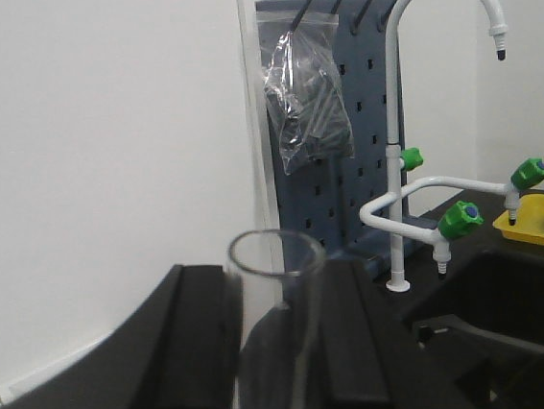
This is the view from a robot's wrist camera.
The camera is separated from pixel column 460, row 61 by 131 cm.
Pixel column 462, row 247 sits 108 cm from the camera.
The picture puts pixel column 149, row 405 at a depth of 7 cm.
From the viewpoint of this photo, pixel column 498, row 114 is 136 cm away.
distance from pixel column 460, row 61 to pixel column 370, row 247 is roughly 64 cm
